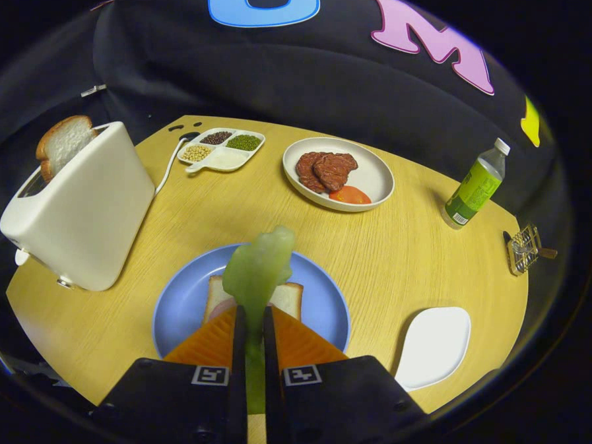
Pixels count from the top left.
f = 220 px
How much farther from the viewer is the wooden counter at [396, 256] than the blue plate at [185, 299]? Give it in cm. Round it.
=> 9
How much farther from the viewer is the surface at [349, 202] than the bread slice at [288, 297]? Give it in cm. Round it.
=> 13
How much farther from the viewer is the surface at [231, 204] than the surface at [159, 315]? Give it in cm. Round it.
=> 16
